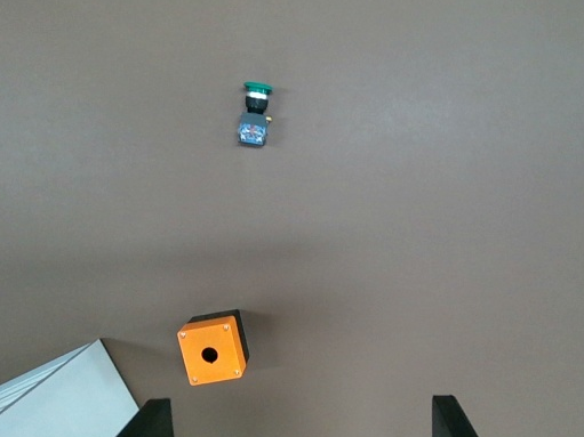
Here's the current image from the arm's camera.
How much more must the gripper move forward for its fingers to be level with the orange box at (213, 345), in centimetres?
40.8
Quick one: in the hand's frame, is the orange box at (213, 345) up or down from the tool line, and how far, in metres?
down: 0.122
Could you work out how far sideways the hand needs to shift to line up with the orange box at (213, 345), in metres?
left: 0.142
